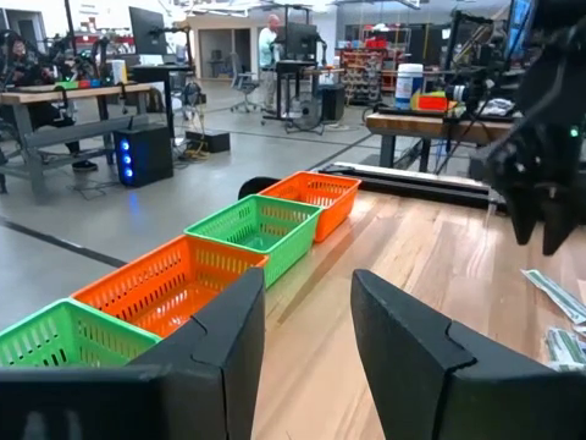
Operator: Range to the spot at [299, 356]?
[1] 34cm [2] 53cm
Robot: [1]
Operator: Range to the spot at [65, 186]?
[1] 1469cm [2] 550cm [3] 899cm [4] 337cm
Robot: [4]
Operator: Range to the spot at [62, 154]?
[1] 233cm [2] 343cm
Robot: [2]
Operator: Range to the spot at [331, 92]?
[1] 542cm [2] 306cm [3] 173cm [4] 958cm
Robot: [1]
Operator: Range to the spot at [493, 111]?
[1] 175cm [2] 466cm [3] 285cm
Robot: [1]
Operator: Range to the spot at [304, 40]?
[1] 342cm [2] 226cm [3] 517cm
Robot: [3]
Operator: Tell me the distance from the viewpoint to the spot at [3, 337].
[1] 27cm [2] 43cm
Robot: [1]
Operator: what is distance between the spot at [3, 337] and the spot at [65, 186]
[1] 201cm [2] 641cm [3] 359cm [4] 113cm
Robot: [3]
